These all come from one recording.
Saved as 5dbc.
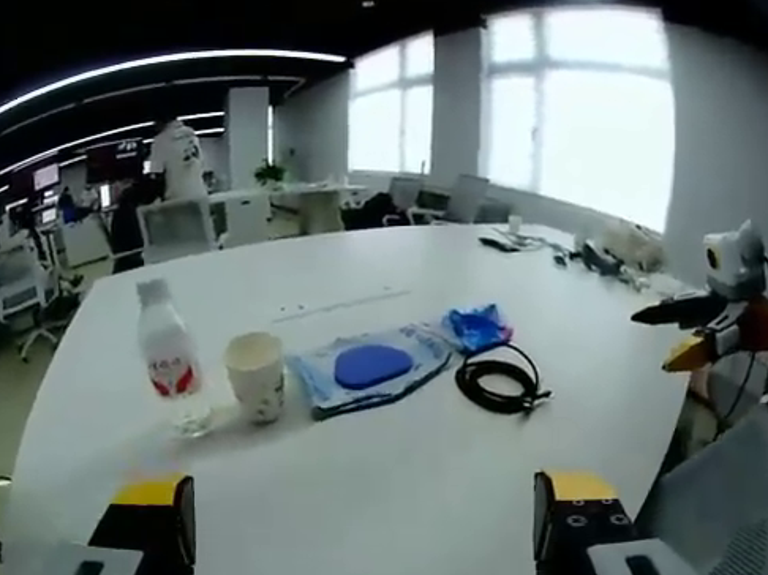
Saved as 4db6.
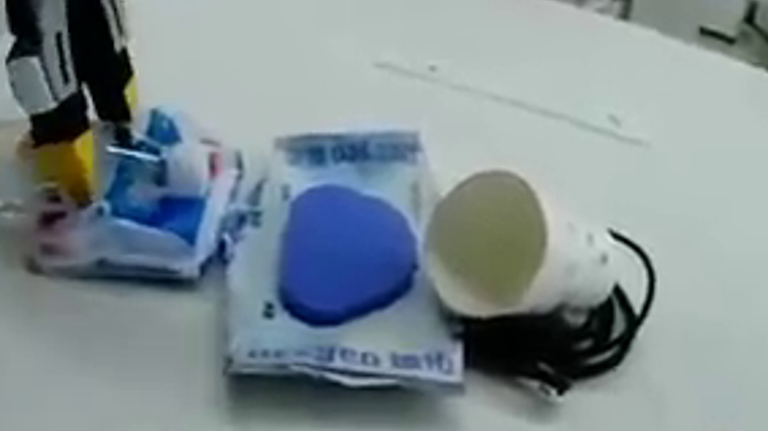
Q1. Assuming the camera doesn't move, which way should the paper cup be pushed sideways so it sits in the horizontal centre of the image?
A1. left

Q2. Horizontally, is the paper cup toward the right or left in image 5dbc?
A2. left

